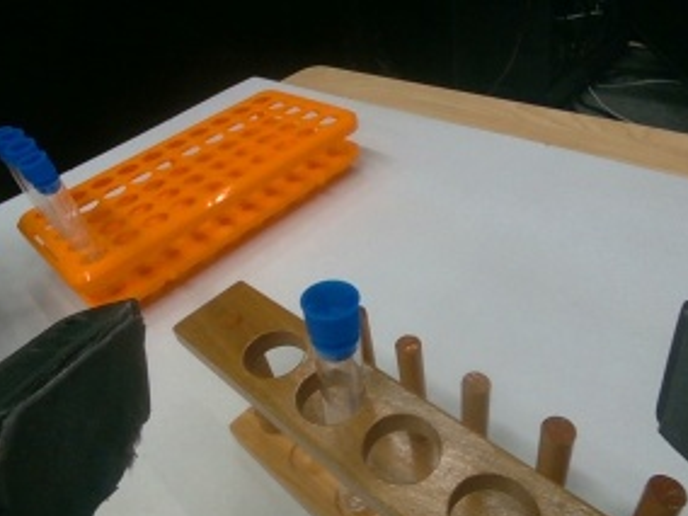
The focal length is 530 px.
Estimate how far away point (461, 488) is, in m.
0.141
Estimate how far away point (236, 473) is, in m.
0.252
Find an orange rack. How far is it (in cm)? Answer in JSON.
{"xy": [180, 202], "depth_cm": 36.5}
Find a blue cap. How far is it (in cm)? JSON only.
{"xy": [328, 301], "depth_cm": 14.5}
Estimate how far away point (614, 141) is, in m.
0.443
